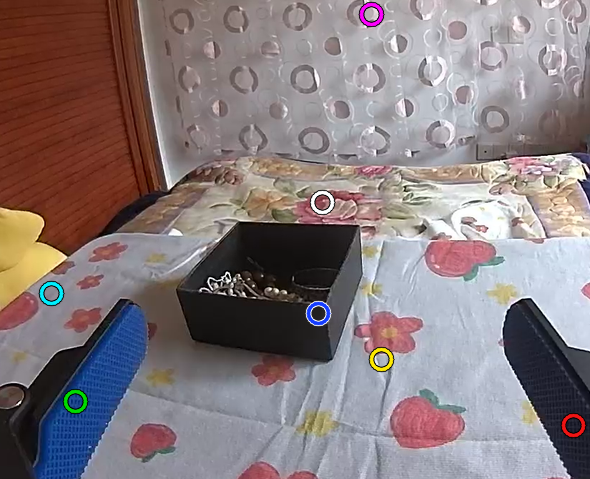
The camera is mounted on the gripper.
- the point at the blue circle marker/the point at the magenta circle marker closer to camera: The point at the blue circle marker
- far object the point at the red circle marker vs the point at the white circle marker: The point at the white circle marker
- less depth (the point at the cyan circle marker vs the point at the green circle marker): The point at the green circle marker
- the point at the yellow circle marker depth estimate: 32.9 centimeters
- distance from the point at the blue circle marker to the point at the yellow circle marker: 6.5 centimeters
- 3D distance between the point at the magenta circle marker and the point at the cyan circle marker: 192.6 centimeters
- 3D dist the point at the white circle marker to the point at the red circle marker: 124.3 centimeters
